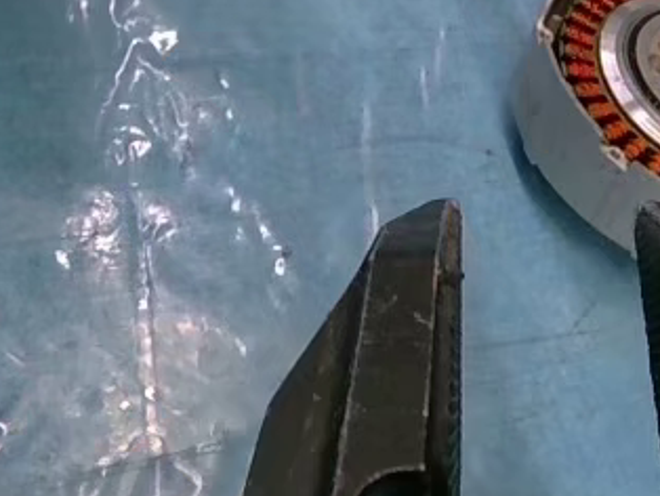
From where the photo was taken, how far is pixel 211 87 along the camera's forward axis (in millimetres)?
191

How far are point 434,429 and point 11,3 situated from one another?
171 millimetres

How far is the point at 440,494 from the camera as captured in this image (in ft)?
0.20

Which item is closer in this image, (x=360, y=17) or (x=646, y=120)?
(x=646, y=120)

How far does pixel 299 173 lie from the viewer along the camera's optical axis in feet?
0.60

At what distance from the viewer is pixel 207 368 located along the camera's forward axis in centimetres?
16.0

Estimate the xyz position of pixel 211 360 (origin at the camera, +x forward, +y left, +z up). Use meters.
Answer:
(0.160, 0.021, -0.020)

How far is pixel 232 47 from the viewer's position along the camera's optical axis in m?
0.20

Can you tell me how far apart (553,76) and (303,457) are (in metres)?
0.13

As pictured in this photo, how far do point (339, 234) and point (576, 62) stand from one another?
0.222ft

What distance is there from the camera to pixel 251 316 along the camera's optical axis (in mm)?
165

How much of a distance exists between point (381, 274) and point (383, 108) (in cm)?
12.2

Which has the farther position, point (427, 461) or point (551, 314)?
point (551, 314)

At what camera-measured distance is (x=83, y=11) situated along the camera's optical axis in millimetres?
198

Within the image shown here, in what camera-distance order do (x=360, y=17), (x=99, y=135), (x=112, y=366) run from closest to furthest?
1. (x=112, y=366)
2. (x=99, y=135)
3. (x=360, y=17)

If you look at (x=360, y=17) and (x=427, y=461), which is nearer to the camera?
(x=427, y=461)

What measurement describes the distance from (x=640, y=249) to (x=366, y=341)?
0.04 metres

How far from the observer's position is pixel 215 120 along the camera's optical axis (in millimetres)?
187

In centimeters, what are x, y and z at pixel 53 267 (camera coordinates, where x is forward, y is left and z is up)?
(16.6, 5.1, -0.3)

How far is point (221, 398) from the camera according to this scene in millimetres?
157

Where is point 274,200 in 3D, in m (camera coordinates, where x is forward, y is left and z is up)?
(0.179, 0.011, 0.010)

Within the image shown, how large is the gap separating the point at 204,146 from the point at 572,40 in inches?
3.44

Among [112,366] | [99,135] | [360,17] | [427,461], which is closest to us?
[427,461]
